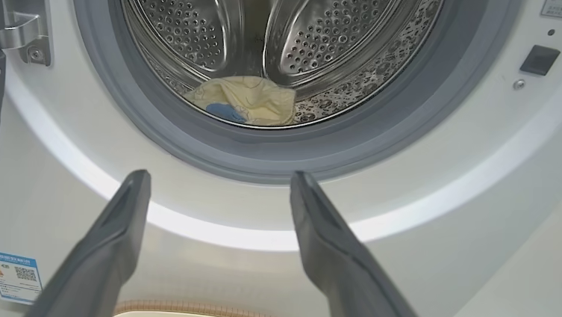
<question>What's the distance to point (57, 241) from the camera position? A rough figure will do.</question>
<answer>~38 centimeters</answer>
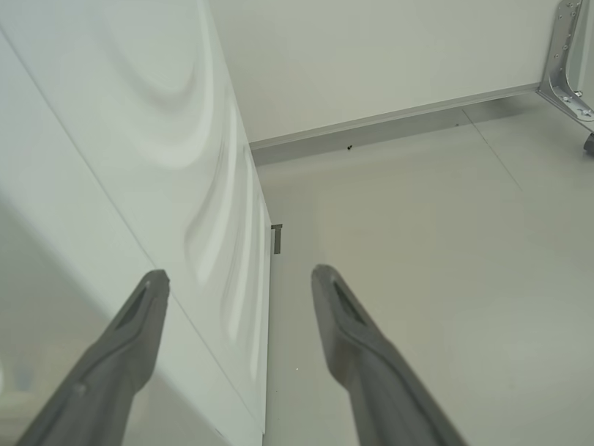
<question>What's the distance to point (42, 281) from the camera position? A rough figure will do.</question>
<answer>~15 centimeters</answer>
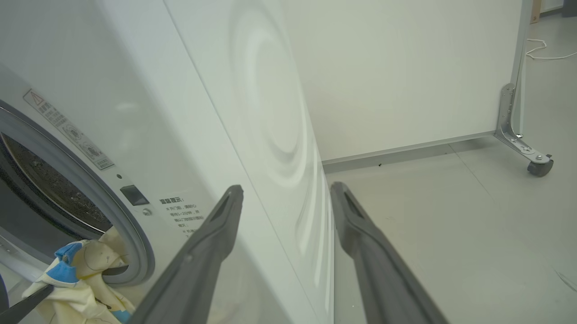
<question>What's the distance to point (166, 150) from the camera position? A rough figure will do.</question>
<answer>~16 centimeters</answer>
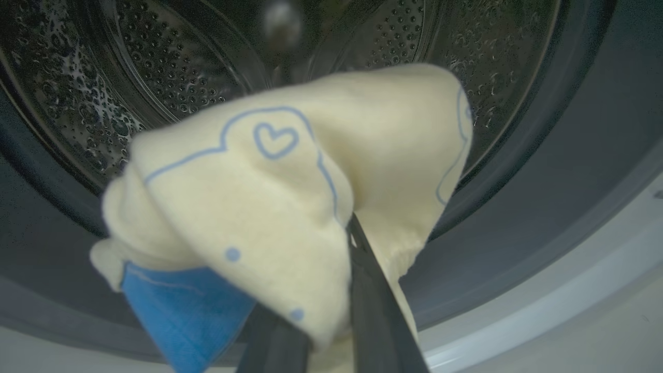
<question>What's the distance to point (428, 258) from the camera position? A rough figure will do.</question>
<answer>~20 centimeters</answer>
